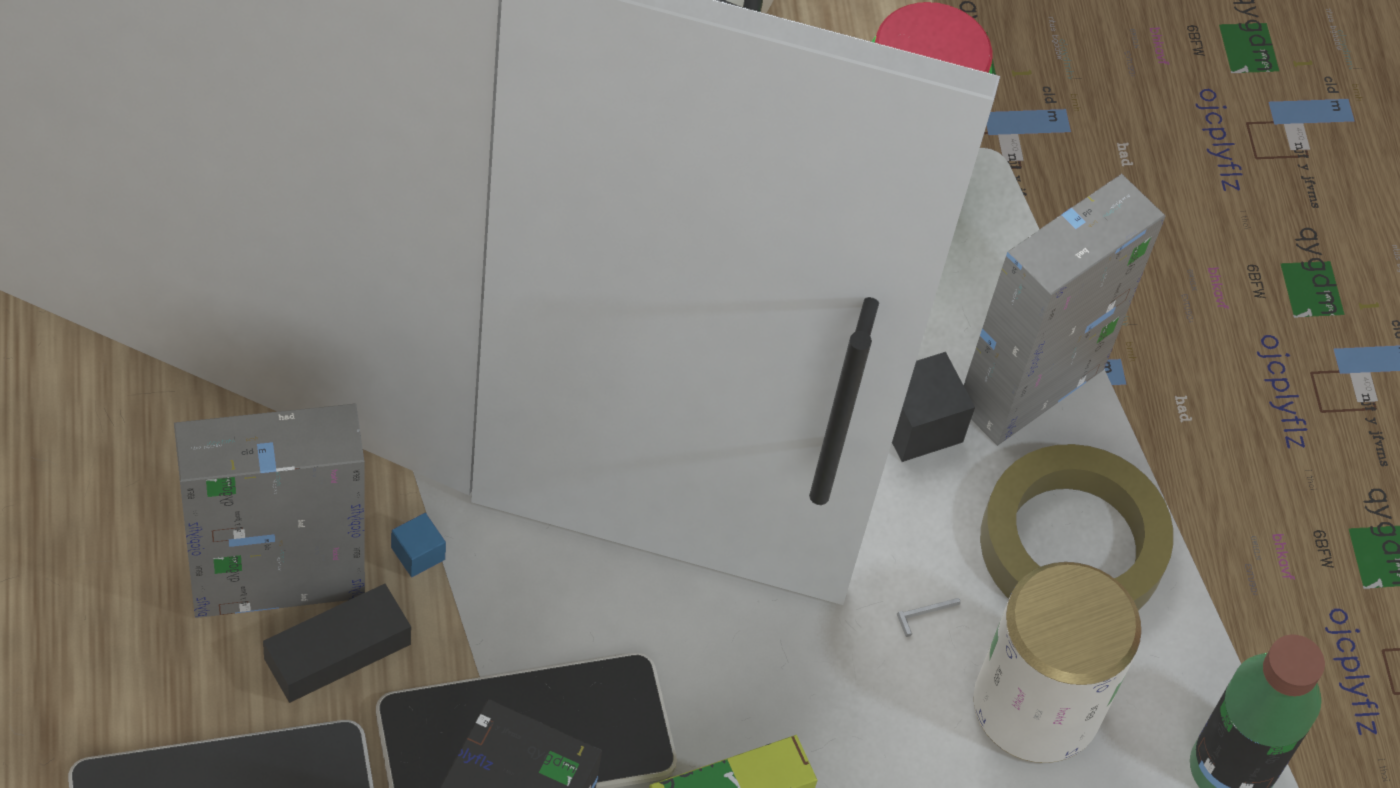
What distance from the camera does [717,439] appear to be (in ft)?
5.219

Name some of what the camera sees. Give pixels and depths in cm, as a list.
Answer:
- box (1060,307): 166.1 cm
- block (418,544): 167.9 cm

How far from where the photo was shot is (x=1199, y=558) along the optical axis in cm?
283.9

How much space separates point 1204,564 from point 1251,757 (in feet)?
4.058

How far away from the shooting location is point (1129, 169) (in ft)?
10.082

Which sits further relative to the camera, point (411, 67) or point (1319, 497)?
point (1319, 497)

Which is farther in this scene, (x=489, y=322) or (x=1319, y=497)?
(x=1319, y=497)

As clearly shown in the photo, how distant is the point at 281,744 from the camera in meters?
1.624

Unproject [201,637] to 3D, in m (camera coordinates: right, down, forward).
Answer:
(-0.280, 0.137, 1.661)

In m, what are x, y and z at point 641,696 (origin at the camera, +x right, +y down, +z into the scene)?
(-0.033, 0.169, 1.659)

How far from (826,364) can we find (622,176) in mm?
162

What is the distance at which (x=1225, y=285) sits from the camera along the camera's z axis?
300.8cm

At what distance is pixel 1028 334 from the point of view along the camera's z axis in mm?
1676

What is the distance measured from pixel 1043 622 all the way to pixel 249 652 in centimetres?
44.3

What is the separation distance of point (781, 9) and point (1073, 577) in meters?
0.503

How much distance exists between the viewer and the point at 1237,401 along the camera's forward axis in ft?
9.634

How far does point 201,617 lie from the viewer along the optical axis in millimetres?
1668

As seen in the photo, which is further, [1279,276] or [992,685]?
[1279,276]
